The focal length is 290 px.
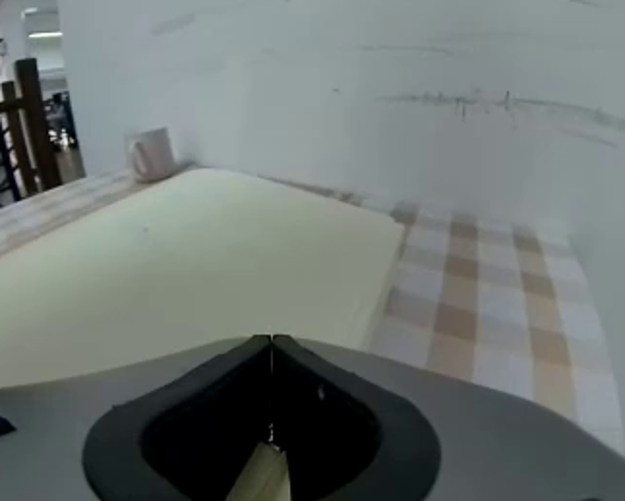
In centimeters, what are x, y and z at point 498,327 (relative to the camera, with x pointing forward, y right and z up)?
(20.4, 13.7, -6.0)

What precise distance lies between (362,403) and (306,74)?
39.3cm

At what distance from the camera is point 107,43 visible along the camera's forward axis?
0.52 metres

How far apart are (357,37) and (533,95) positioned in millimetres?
212

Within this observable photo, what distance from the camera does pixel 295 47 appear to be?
339mm

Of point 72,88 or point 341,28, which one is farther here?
point 72,88

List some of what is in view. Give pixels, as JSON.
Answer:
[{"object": "book", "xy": [163, 267]}]

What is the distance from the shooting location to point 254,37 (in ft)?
1.17

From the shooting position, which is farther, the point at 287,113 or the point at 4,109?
the point at 4,109

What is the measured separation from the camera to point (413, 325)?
210mm

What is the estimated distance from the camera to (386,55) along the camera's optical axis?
0.973 feet

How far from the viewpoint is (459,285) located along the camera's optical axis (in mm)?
246

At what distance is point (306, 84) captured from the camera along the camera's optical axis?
35.9 centimetres

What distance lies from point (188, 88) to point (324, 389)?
0.56m

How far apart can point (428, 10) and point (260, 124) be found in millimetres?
288

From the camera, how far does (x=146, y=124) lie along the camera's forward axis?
57.9cm

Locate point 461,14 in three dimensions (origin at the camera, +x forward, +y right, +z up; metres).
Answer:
(0.238, 0.170, 0.240)

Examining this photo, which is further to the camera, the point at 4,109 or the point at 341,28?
the point at 4,109
